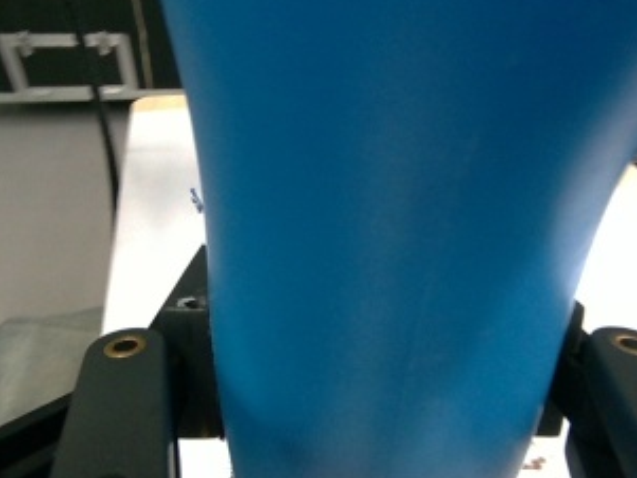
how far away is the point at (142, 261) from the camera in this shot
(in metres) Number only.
0.359
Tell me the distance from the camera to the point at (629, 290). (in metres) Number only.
0.369
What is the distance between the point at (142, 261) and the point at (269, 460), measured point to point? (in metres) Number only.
0.314
